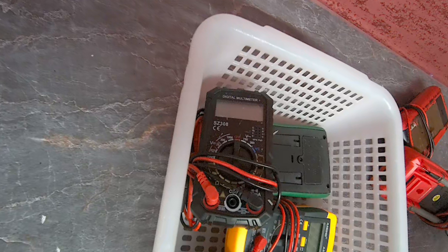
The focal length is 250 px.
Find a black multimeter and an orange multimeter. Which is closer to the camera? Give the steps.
Black multimeter: pixel (238, 118), depth ≈ 22.7 cm
Orange multimeter: pixel (425, 114), depth ≈ 44.4 cm
Comparison: 22.7 < 44.4
Closer to the camera: black multimeter
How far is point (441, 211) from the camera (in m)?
0.411
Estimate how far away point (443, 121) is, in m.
0.480
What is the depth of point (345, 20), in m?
0.448
